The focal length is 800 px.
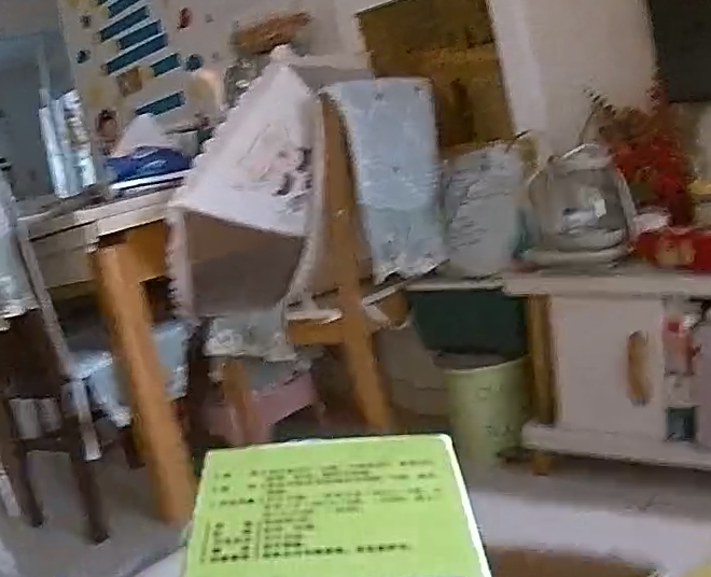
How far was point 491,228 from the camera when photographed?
1751 mm

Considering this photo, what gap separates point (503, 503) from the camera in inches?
23.72

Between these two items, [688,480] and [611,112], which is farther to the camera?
[611,112]

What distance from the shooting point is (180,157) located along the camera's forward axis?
171.5cm

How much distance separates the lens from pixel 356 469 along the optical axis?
112 millimetres

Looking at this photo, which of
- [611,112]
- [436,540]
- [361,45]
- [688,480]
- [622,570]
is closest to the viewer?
[436,540]

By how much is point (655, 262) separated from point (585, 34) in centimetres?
55.1

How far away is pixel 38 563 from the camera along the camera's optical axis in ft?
5.539

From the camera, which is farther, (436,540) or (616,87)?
(616,87)

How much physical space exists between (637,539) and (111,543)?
1488mm

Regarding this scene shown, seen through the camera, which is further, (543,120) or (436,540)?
(543,120)

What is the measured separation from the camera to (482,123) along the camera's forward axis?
1.847 metres

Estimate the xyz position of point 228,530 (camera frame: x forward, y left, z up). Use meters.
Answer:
(0.101, 0.017, -0.032)

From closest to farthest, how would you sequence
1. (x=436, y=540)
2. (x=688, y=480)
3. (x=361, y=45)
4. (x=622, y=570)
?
(x=436, y=540)
(x=622, y=570)
(x=688, y=480)
(x=361, y=45)

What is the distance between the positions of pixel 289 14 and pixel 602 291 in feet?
3.750

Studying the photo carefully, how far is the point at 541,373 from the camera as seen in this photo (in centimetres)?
157.1

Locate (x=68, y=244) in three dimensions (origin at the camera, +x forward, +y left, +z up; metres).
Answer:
(1.688, 0.625, 0.111)

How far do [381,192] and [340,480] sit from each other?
5.077 ft

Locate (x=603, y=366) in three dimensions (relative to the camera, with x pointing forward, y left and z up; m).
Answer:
(1.452, -0.465, -0.136)

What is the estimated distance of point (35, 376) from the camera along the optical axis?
1.646 meters

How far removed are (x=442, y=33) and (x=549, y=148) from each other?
389mm

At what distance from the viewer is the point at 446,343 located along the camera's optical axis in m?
1.749

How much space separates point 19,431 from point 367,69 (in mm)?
1202
